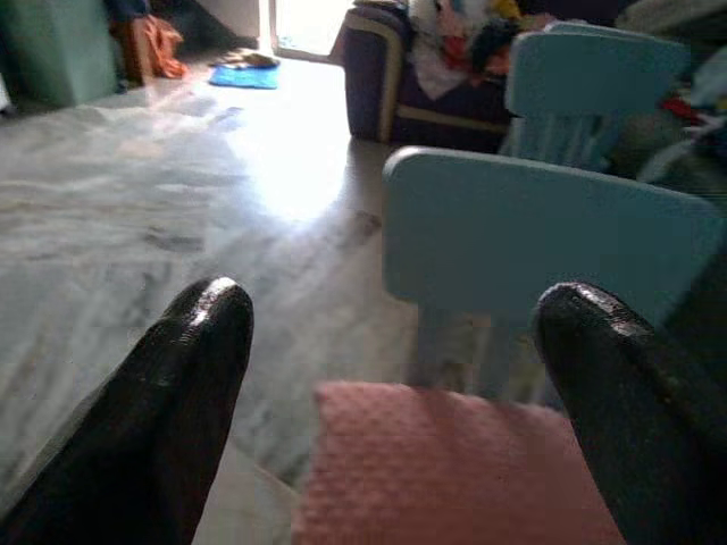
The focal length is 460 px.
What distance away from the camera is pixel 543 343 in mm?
107

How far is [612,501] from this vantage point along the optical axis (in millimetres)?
82

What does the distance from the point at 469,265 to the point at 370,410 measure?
219 millimetres

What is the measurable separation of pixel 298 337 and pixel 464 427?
0.651 meters

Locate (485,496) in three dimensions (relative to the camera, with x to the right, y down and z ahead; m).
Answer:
(0.126, 0.240, 0.497)

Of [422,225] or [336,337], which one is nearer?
[422,225]

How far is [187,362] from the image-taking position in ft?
0.234

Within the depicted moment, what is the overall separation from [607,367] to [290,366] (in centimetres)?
104.5

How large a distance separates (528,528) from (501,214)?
332 mm

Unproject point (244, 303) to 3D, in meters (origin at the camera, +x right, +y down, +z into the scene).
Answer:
(-0.027, 0.007, 0.102)

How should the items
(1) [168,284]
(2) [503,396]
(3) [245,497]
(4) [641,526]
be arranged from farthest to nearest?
(1) [168,284] > (3) [245,497] > (2) [503,396] > (4) [641,526]

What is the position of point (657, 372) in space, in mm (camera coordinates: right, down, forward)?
(43, 15, 70)

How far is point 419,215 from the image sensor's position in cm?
53.1

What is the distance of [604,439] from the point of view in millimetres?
82

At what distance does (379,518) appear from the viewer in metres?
0.482

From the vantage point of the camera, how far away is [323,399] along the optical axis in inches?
24.45

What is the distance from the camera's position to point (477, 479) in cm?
51.1

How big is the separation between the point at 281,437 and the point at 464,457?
0.517 m

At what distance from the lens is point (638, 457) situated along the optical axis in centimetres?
7.2

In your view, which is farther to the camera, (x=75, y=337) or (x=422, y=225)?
(x=75, y=337)

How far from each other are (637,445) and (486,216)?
0.468 metres

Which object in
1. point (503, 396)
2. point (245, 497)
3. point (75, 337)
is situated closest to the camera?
point (503, 396)
